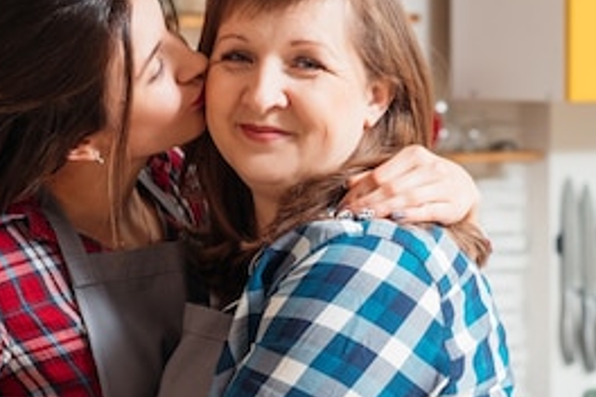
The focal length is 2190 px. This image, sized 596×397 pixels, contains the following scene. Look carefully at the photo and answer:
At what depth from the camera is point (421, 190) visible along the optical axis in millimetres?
2024

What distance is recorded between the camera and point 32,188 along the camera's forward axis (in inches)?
85.7

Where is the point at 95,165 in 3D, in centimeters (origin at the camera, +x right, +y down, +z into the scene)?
(-20, -3, 221)

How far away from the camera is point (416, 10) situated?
4952 millimetres

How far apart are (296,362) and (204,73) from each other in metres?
0.44

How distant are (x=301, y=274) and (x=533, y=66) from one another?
113 inches

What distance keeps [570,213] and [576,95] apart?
1.59 ft

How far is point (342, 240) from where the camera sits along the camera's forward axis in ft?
6.30

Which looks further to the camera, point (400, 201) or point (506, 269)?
point (506, 269)

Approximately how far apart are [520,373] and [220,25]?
120 inches

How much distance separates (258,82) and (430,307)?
296 millimetres

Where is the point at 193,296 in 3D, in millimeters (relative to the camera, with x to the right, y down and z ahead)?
(-106, 99, 2210)

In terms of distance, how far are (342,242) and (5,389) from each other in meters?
0.39

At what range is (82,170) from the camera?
222 cm

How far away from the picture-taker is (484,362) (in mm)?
1972

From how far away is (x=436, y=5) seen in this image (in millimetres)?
4985

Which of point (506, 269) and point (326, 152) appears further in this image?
point (506, 269)

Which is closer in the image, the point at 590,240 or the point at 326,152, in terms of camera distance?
the point at 326,152

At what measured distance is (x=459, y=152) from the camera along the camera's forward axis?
4780 millimetres

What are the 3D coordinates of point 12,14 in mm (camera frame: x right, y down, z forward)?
(-273, -176, 2128)

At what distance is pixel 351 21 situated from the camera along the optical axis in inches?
82.2
